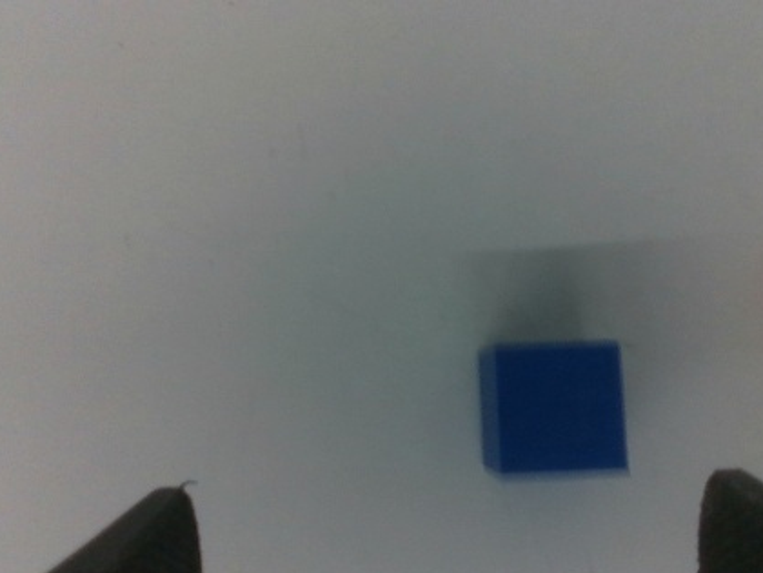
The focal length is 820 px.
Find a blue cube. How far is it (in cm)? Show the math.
Pixel: (554, 408)
Endpoints: (550, 342), (555, 473)
Span in the image = sqrt((555 - 550)^2 + (473 - 342)^2) = 131 px
Actual span ≈ 5.1 cm
Distance from the camera = focal length * actual span / span in the image = 820 * 5.1 / 131 = 31.9 cm
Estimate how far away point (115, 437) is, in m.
0.357
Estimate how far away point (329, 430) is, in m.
0.365
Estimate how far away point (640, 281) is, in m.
0.386
